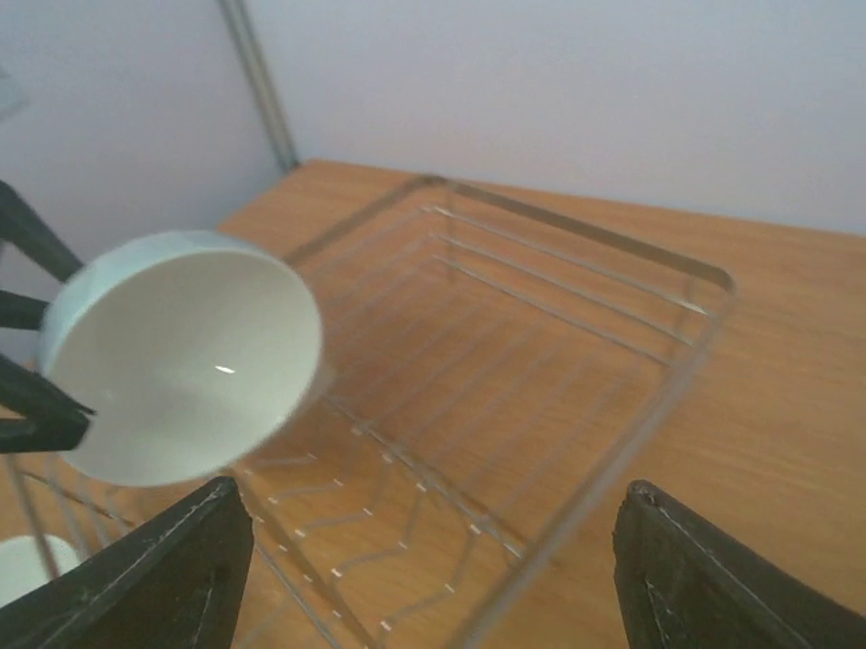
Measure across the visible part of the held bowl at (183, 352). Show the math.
Real size ≈ 10.6 cm
Edge pixels: (61, 389), (318, 314)
Size in the image = √((318 - 61)² + (389 - 314)²) = 268 px
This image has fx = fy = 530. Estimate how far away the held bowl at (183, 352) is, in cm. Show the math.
Depth = focal length · real size / size in the image = 530 · 10.6 / 268 = 21.0 cm
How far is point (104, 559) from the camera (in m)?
0.063
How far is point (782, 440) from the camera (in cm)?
37.1
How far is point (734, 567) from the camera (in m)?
0.061
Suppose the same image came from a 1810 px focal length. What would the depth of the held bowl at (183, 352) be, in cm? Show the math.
Depth = focal length · real size / size in the image = 1810 · 10.6 / 268 = 71.6 cm
